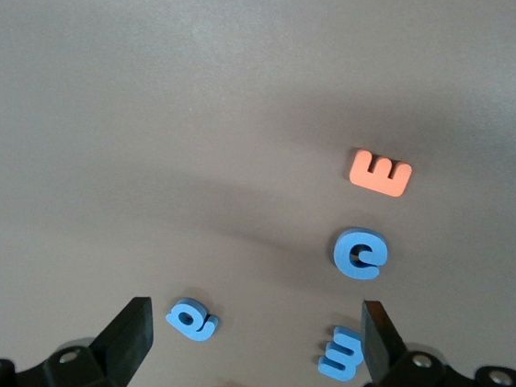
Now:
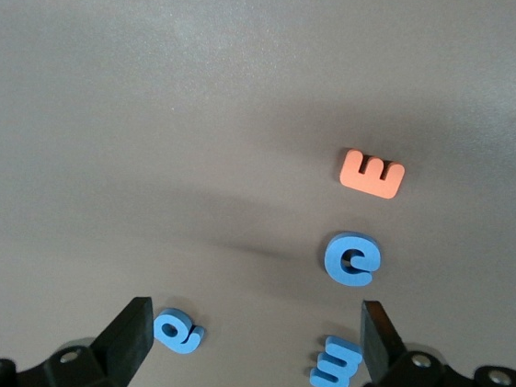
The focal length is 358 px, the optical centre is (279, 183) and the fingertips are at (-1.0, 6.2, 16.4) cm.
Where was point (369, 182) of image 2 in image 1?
[377, 180]
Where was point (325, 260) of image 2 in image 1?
[334, 254]
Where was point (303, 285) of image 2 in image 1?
[313, 277]
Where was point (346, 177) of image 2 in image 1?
[355, 176]
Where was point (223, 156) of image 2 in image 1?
[238, 154]
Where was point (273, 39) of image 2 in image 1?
[287, 44]
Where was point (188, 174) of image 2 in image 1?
[204, 171]
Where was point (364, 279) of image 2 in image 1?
[372, 273]
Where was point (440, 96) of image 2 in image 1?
[447, 98]
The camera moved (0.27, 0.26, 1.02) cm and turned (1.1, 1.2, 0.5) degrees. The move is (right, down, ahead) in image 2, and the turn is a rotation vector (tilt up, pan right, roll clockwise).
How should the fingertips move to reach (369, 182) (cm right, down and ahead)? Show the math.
In image 1: (377, 180)
Lens distortion: small
With the camera's turn undone = (377, 180) rotated by (-1.1, -1.2, -0.5) degrees = (369, 186)
Parallax in y = 186 - 182 = 4 px, too small to triangulate
Depth by eye ≈ 19.4 cm
Right of the camera = (x - centre x) × depth / focal length = (369 - 279) × 19.4 / 358 = 4.9 cm
Down from the camera = (y - centre y) × depth / focal length = (182 - 183) × 19.4 / 358 = -0.1 cm
Offset = (right, down, depth) - fingertips = (4.9, -0.1, 19.4) - (-1.0, 6.2, 16.4) = (5.9, -6.3, 3.0) cm
Between the fingers? no
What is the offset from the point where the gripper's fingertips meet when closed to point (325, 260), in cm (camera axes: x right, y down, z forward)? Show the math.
In image 1: (334, 254)
Lens distortion: small
With the camera's turn undone = (334, 254) rotated by (-1.1, -1.2, -0.5) degrees = (327, 260)
Parallax in x = 327 - 325 = 2 px, too small to triangulate
Depth by eye ≈ 20.9 cm
Right of the camera = (x - centre x) × depth / focal length = (325 - 279) × 20.9 / 358 = 2.7 cm
Down from the camera = (y - centre y) × depth / focal length = (260 - 183) × 20.9 / 358 = 4.5 cm
Offset = (right, down, depth) - fingertips = (2.7, 4.5, 20.9) - (-1.0, 6.2, 16.4) = (3.7, -1.7, 4.5) cm
Between the fingers? no
